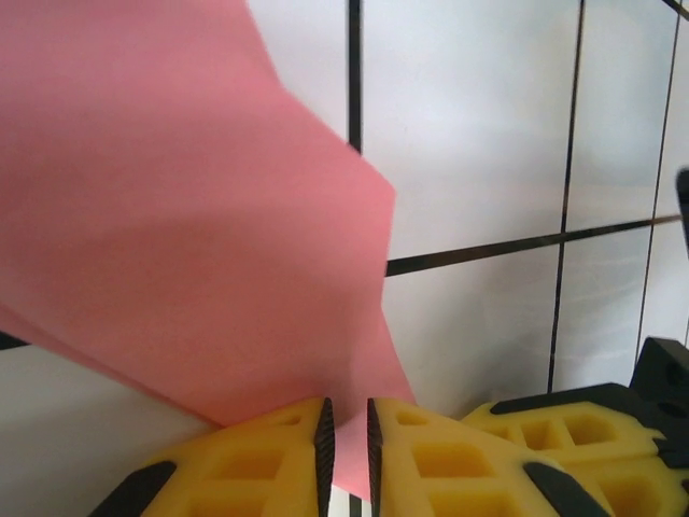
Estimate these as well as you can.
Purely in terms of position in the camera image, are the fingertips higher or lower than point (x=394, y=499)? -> Higher
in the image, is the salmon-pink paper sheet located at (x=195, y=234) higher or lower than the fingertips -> Higher
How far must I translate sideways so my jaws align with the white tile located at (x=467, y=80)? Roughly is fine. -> Right 3 centimetres
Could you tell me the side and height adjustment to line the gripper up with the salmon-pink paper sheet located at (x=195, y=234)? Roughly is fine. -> Left 3 centimetres, up 4 centimetres
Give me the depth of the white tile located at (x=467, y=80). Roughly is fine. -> 11 centimetres
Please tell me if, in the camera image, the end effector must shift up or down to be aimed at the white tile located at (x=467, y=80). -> Up
